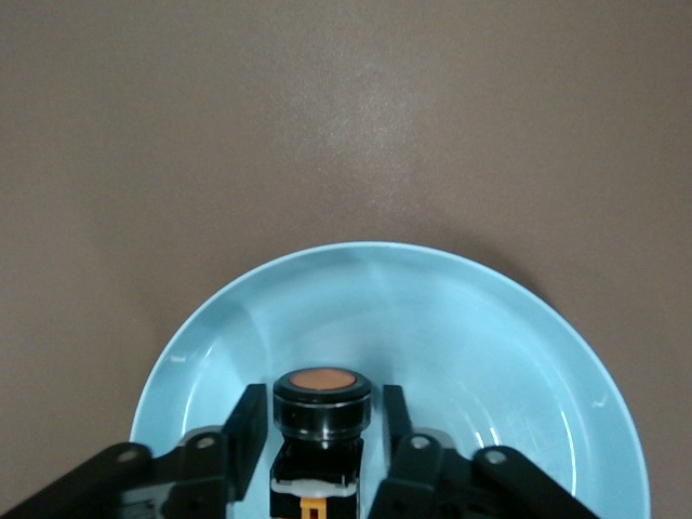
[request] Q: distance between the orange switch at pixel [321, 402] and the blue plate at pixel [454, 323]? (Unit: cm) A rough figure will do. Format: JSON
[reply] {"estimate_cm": 6}
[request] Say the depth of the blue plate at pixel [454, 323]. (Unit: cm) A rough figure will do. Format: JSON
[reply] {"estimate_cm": 16}
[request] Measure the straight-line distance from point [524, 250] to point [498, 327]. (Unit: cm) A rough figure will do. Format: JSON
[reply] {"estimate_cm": 3}
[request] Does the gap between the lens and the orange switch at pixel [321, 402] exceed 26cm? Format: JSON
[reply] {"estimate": false}
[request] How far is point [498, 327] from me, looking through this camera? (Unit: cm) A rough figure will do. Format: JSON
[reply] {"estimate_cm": 15}
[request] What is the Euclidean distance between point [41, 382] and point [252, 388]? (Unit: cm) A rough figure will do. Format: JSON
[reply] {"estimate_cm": 10}
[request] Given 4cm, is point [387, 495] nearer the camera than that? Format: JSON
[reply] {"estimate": false}
